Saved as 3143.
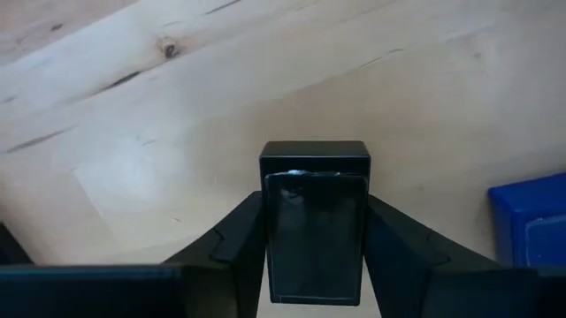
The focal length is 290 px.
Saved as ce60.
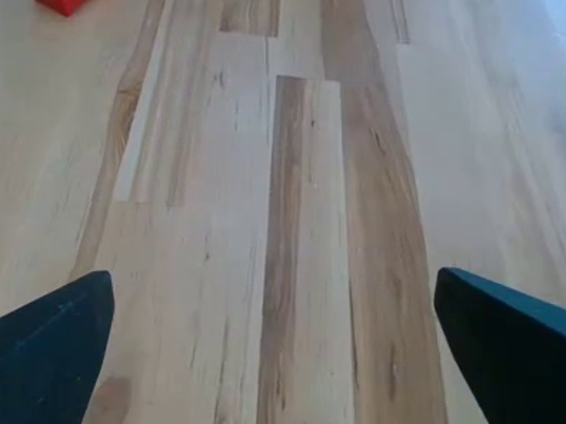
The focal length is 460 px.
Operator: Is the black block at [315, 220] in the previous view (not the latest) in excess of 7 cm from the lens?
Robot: yes
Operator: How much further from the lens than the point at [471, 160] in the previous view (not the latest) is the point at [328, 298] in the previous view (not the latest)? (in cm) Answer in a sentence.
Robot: The point at [328, 298] in the previous view (not the latest) sits 2.0 cm further back.
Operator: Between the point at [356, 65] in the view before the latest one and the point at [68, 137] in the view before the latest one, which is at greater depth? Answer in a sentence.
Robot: The point at [68, 137] in the view before the latest one is more distant.
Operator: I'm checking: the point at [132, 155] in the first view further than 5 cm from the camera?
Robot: yes
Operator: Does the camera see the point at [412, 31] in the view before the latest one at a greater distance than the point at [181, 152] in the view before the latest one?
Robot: no
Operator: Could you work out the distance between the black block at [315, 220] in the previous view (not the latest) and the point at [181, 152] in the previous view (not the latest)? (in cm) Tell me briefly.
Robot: Estimated: 4.7 cm.
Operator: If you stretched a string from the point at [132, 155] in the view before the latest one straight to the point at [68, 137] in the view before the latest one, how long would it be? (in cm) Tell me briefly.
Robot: About 2.3 cm.
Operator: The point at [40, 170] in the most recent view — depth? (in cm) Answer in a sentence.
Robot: I'd say 25.3 cm.
